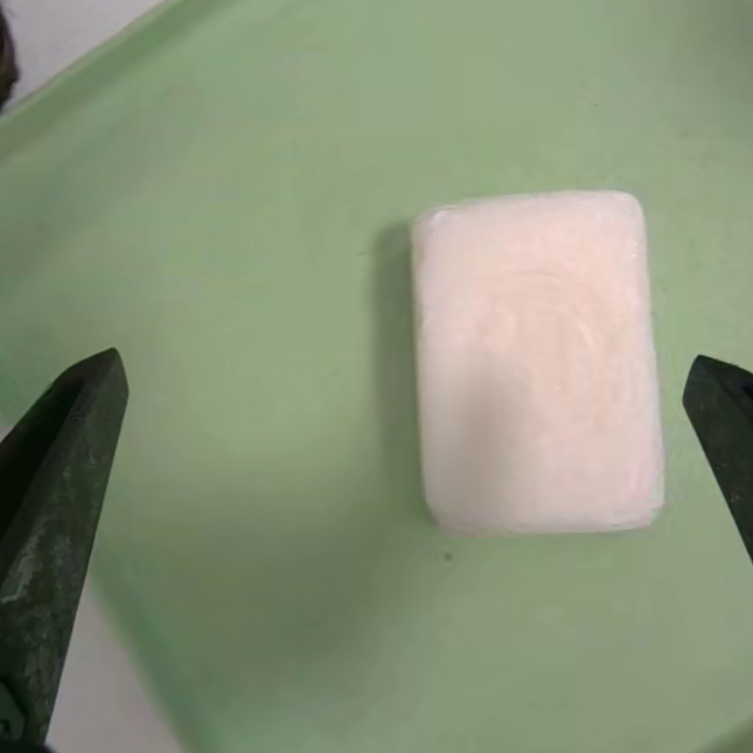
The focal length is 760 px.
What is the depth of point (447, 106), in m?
0.225
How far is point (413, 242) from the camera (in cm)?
20.0
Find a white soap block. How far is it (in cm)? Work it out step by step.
Position in the image: (541, 425)
Edge pixels: (525, 196), (547, 531)
Apparent size = √((547 - 525)² + (531 - 196)²) = 336 px
Physical size ≈ 8.5 cm
Distance = focal length · physical size / apparent size = 760 · 8.5 / 336 = 19.2 cm
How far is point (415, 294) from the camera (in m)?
0.196
